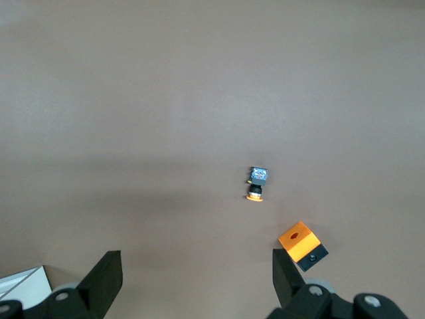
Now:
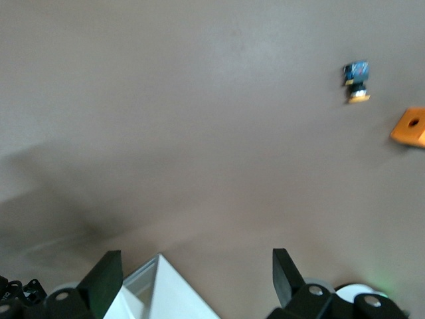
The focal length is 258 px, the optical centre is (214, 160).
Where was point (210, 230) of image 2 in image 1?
[93, 261]
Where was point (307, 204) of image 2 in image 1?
[186, 272]
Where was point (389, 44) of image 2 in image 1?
[295, 162]
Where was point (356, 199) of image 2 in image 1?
[232, 285]
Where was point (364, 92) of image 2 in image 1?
[258, 195]
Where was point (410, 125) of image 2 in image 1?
[291, 237]
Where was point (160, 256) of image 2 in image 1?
[40, 269]
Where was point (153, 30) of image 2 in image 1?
[103, 85]
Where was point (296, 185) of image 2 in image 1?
[181, 251]
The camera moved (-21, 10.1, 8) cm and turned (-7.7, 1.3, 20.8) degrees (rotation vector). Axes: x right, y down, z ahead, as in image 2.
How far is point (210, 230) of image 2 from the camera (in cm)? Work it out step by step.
Same point in image 1: (93, 261)
Lens distortion: small
Corrected for the turn = (93, 261) rotated by (7.7, -1.3, -20.8) degrees = (128, 259)
Disparity in x = 128 − 210 = -82 px
Pixels from centre = 128 − 214 = -86 px
Depth = (focal length × move right − pixels from centre × move ahead) ÷ disparity = (258 × (-21) − (-86) × 8) ÷ (-82) = (-5418 − (-688)) ÷ (-82) = -4730 ÷ (-82) = 57.7 cm
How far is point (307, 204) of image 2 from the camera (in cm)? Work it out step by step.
Same point in image 1: (186, 272)
Lens distortion: small
Corrected for the turn = (186, 272) rotated by (7.7, -1.3, -20.8) degrees = (215, 237)
Disparity in x = 215 − 307 = -92 px
Pixels from centre = 215 − 214 = 1 px
Depth = (focal length × move right − pixels from centre × move ahead) ÷ disparity = (258 × (-21) − 1 × 8) ÷ (-92) = (-5418 − 8) ÷ (-92) = -5426 ÷ (-92) = 59.0 cm
